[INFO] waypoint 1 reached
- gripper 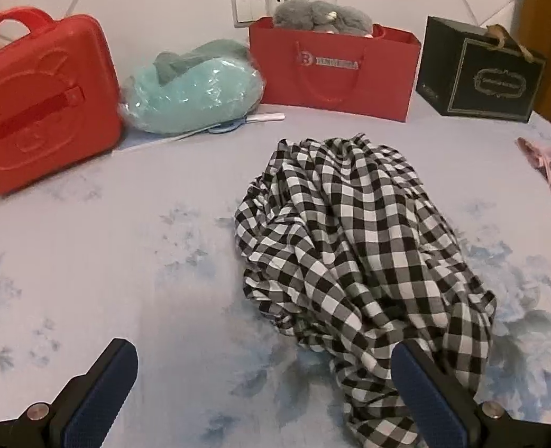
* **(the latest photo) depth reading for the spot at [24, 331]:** 0.281 m.
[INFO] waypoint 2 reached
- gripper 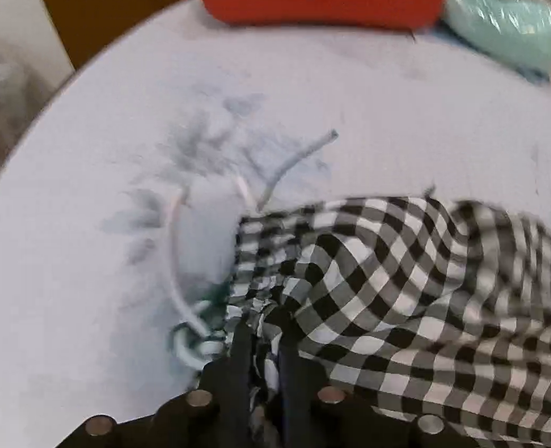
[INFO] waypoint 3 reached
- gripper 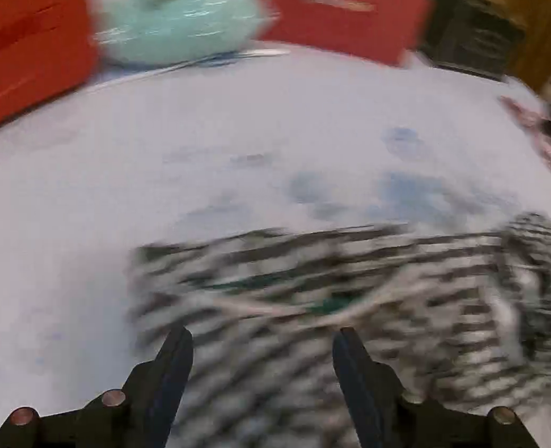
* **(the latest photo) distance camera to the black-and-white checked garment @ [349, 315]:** 0.222 m.
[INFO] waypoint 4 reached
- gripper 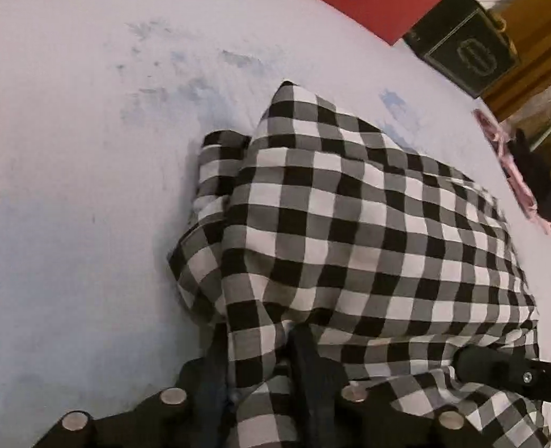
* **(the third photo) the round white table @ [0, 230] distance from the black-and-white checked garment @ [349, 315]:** 0.333 m.
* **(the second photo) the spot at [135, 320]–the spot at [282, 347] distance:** 0.116 m.
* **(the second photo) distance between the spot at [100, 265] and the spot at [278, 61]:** 0.256 m.
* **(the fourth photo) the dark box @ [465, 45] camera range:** 0.513 m.
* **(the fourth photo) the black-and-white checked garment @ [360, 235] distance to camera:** 0.131 m.
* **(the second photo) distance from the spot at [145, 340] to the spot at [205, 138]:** 0.160 m.
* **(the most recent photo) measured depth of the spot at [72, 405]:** 0.093 m.
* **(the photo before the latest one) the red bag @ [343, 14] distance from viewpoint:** 0.442 m.
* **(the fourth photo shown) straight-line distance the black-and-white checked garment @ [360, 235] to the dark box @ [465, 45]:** 0.645 m.
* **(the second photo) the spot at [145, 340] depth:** 0.171 m.
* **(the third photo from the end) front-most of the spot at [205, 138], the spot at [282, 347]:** The spot at [282, 347].
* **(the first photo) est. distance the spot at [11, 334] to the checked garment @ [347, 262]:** 0.384 m.
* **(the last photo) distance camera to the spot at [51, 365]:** 0.095 m.
